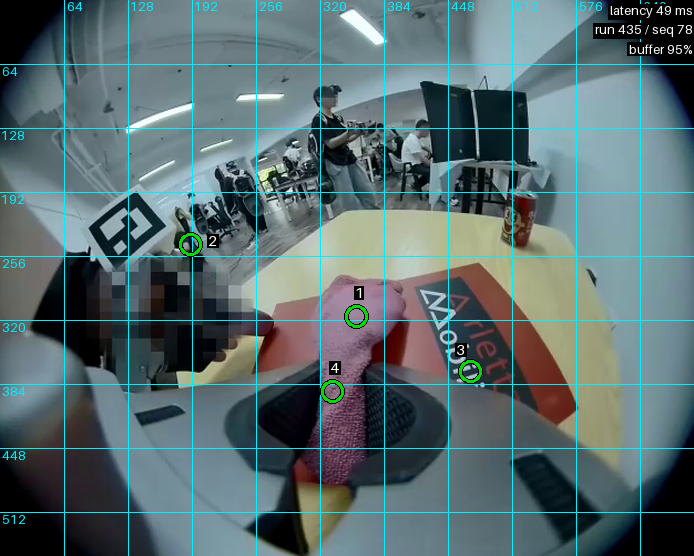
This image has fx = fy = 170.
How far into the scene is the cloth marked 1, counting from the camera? about 9.3cm
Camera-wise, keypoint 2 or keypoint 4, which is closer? keypoint 4
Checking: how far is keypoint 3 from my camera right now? about 9.2cm
